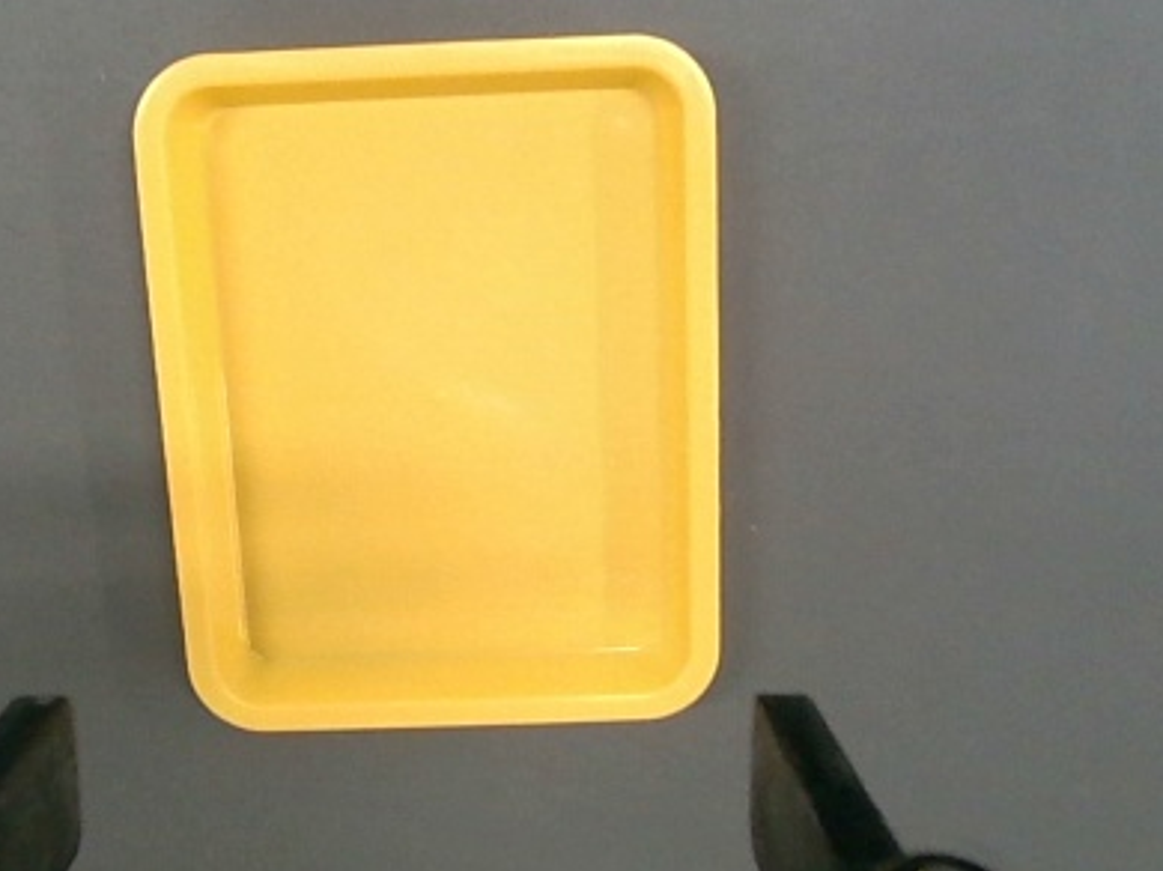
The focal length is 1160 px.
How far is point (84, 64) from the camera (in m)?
0.554
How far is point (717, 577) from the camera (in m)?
0.566
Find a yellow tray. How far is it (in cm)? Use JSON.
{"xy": [436, 258], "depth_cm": 56.3}
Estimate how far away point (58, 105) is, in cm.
55.9
